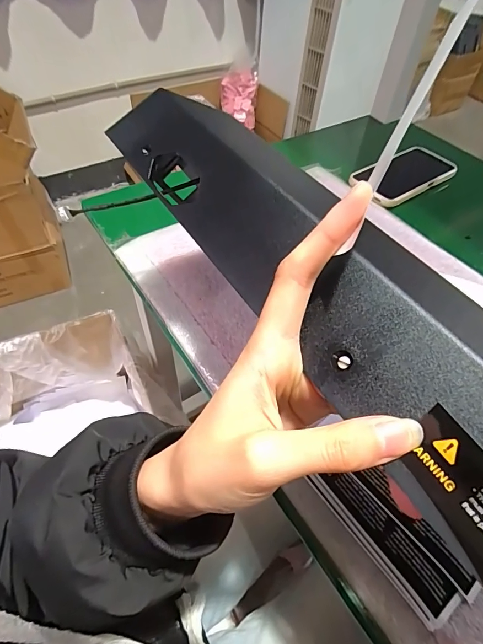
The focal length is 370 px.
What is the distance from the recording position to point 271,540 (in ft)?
1.640

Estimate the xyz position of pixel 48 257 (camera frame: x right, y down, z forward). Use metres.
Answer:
(-0.662, -0.220, 1.275)

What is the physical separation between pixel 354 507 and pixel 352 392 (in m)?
0.160

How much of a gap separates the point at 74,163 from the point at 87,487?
5.517 feet

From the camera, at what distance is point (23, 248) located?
1.207 meters

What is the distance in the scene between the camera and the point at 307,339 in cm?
16.2

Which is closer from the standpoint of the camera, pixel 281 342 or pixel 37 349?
pixel 281 342

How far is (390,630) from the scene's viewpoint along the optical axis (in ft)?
0.768

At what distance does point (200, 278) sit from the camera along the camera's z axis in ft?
1.312

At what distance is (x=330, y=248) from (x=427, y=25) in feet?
2.235

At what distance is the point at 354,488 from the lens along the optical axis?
0.270 meters

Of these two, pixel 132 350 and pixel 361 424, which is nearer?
pixel 361 424

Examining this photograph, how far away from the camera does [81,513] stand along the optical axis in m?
0.194

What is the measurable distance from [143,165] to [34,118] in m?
1.528

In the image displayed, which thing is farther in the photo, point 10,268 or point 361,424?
point 10,268

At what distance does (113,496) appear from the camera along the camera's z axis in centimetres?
19.8

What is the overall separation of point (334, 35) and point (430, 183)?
1338mm

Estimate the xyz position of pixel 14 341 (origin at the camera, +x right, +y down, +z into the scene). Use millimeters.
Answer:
(-476, 40, 781)

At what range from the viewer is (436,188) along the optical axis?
58.6 cm

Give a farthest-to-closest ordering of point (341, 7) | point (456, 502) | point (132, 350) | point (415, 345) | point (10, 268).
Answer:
point (341, 7), point (10, 268), point (132, 350), point (415, 345), point (456, 502)

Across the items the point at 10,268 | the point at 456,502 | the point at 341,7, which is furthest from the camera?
the point at 341,7

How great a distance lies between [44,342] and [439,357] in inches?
33.06

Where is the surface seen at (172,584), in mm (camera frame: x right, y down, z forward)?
(-39, 146, 207)
